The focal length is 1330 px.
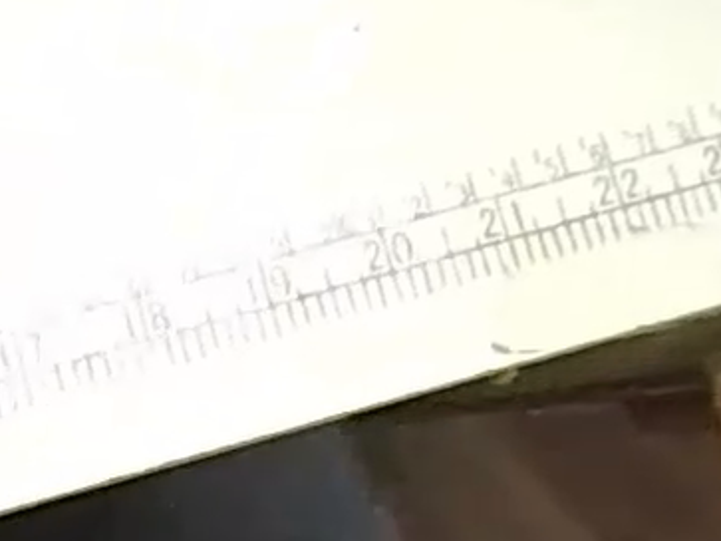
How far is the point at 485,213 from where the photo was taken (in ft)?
0.926

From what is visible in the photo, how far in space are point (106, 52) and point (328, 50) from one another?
0.152ft

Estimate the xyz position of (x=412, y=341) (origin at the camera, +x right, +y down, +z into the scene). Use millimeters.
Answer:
(10, 14, 274)

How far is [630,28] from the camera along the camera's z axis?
298 mm

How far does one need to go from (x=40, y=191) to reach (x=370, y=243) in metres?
0.068

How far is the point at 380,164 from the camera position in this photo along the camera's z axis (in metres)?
0.278

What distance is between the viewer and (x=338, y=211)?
27.5 cm

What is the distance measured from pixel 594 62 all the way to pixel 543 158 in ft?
0.080

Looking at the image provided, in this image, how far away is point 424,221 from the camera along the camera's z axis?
27.9 cm

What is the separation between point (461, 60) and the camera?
28.6cm

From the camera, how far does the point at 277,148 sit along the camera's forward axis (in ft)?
0.901

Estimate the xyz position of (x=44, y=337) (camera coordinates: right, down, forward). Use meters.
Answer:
(-0.062, 0.013, 0.255)

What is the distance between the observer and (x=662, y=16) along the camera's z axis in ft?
0.986

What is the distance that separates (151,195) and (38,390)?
46 millimetres

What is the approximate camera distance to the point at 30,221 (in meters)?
0.260

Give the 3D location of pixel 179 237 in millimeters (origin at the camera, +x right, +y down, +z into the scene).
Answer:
(-37, -7, 267)

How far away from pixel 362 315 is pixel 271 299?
1.9 centimetres

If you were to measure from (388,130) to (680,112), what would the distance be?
6.3cm
